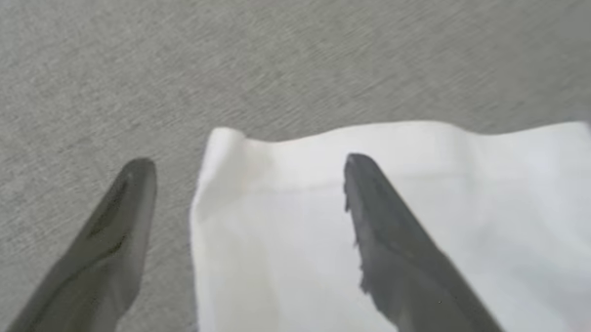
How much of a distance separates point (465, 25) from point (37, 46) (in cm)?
15.4

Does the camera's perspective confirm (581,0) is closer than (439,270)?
No

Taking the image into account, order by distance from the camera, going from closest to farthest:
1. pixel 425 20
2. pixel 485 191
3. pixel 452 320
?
pixel 452 320
pixel 485 191
pixel 425 20

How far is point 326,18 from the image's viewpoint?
172mm

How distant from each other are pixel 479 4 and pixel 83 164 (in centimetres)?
15.2

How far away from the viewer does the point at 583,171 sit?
0.505ft

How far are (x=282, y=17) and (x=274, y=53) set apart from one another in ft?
0.053

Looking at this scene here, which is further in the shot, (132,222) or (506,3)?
(506,3)

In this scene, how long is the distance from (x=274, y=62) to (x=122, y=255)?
101 millimetres

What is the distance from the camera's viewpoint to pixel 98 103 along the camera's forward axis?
15.1 centimetres

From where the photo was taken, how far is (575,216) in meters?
0.146

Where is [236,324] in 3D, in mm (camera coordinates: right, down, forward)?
(-16, 43, 133)

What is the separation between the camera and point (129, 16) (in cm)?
16.5

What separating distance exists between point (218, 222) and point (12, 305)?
0.202 feet

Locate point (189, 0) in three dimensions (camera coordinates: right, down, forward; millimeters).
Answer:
(-39, -61, 170)

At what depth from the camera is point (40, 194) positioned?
13.9cm

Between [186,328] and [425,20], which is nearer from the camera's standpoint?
[186,328]

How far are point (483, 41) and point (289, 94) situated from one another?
74 millimetres

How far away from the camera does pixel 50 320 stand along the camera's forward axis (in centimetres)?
6.4

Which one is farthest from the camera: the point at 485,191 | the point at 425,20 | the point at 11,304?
the point at 425,20

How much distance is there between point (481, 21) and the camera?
179 millimetres

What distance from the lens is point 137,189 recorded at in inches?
3.56

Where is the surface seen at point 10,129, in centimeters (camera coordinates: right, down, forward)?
(-9.2, -1.2, 14.5)
